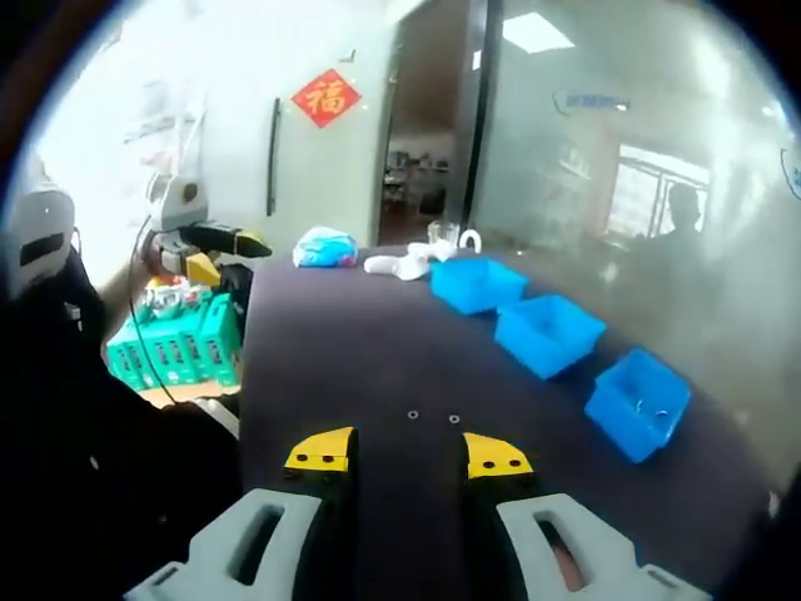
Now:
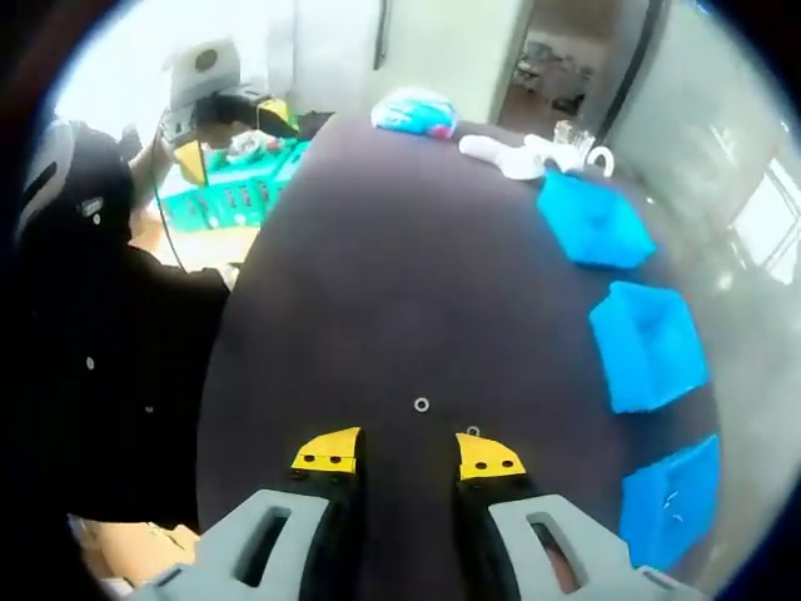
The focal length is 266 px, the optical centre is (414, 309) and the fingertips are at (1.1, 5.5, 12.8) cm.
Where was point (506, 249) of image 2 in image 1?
[421, 322]
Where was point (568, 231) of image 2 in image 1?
[457, 296]
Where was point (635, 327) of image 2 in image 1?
[532, 327]
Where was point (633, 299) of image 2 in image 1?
[522, 312]
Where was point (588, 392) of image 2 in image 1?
[517, 377]
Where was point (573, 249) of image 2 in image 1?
[465, 306]
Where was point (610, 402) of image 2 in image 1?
[536, 375]
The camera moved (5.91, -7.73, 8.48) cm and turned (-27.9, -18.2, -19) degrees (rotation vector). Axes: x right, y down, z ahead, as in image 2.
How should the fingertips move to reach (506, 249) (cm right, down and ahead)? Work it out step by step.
Same point in image 1: (421, 322)
Lens distortion: too large to triangulate
Depth ≈ 26.1 cm
Right of the camera ≈ 9.6 cm
Down from the camera ≈ -6.2 cm
Offset = (right, down, depth) − fingertips = (9.6, -6.2, 26.1) − (1.1, 5.5, 12.8) = (8.5, -11.7, 13.3) cm
Between the fingers? no
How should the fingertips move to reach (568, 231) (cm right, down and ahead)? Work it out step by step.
Same point in image 1: (457, 296)
Lens distortion: too large to triangulate
Depth ≈ 26.9 cm
Right of the camera ≈ 18.4 cm
Down from the camera ≈ -9.3 cm
Offset = (right, down, depth) − fingertips = (18.4, -9.3, 26.9) − (1.1, 5.5, 12.8) = (17.3, -14.8, 14.1) cm
Between the fingers? no
